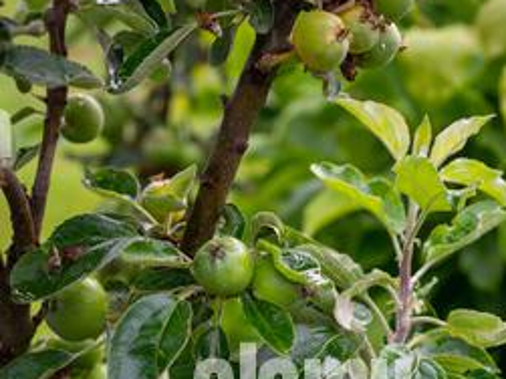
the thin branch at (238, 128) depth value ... 99cm
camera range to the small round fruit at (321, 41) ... 93cm
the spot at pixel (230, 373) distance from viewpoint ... 98cm
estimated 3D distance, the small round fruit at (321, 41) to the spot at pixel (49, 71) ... 12cm
